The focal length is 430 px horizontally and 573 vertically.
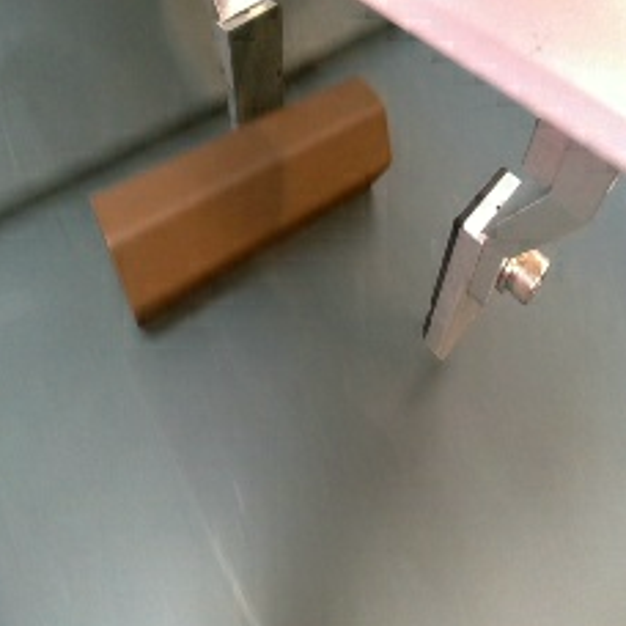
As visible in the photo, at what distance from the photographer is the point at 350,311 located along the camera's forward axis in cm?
14.6

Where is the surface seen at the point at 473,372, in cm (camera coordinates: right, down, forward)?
(5.2, 1.4, 13.9)

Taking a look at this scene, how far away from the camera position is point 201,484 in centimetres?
11.7

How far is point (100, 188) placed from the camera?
0.164m

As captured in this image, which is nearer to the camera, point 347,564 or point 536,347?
point 347,564

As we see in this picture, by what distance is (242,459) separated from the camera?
0.121 meters

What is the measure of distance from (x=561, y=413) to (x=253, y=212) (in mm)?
109

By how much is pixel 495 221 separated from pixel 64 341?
0.129 m

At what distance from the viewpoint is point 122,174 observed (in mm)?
169

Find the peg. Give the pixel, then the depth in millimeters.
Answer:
[240, 196], 137 millimeters

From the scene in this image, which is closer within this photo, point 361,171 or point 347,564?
point 347,564

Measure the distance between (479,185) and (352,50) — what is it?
8.9 centimetres

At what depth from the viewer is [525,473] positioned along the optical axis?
12.4cm

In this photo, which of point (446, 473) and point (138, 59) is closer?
point (446, 473)

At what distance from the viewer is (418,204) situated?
0.172m

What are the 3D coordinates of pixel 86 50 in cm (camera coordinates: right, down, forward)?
(-8.5, -7.4, 16.0)

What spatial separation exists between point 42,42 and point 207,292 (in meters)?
0.092

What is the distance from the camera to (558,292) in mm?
156
